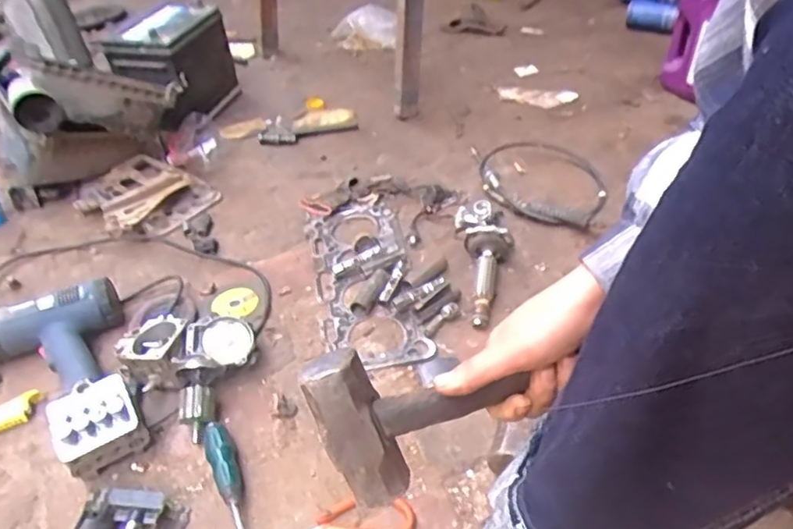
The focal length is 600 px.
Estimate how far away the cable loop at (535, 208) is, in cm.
104.1
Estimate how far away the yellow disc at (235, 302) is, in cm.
82.6
